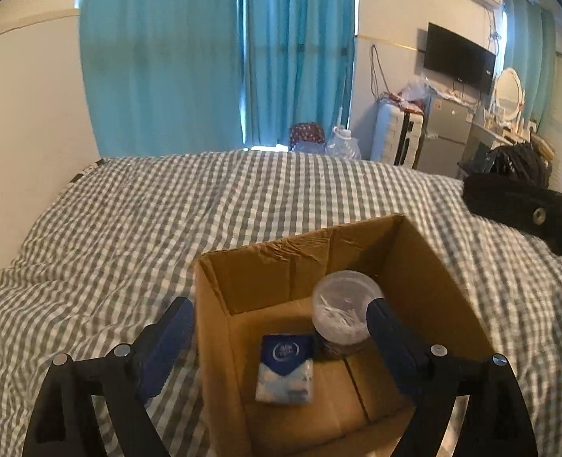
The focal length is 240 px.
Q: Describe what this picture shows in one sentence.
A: A robot gripper is positioned over an open cardboard box holding a small blue-and-white packet and a round clear plastic container, on a checkered cloth in a room with blue curtains and a wall-mounted TV.
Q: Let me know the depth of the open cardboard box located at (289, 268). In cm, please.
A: 24.0 cm
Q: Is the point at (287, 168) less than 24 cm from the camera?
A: No
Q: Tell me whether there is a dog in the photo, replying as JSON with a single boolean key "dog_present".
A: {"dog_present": false}
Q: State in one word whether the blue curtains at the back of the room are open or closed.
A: Closed
